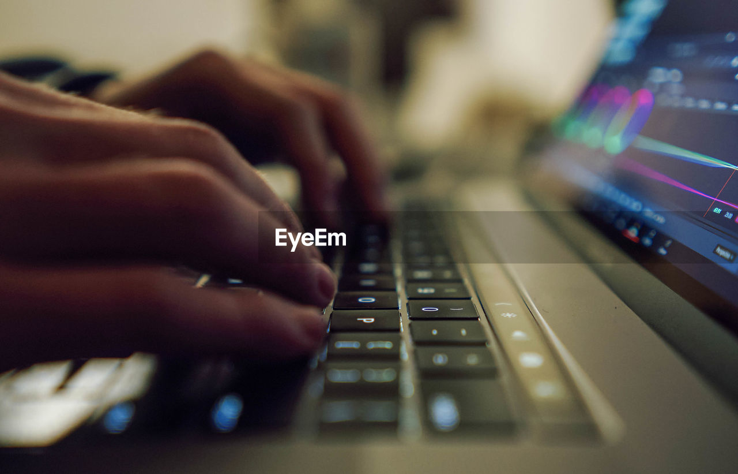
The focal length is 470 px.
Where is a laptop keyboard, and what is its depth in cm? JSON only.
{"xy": [403, 356], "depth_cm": 18.9}
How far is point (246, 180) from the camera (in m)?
0.199
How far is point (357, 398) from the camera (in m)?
0.170
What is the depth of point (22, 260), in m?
0.170
